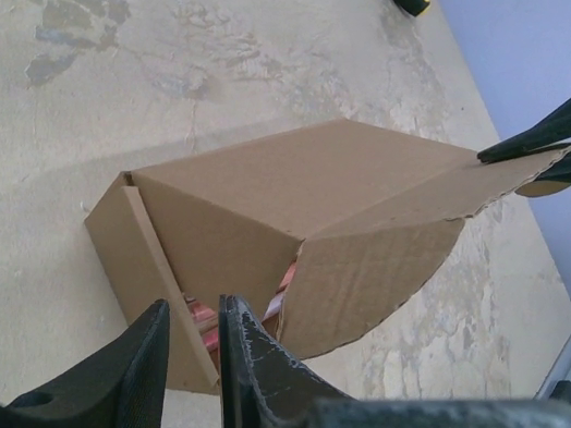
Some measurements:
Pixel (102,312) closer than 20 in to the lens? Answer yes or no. yes
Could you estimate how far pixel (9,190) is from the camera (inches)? 8.0 in
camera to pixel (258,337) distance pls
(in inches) 4.4 in
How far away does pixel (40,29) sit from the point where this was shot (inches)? 9.4 in
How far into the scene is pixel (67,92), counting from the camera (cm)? 23.8 cm
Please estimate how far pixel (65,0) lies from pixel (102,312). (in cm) 17.7 cm
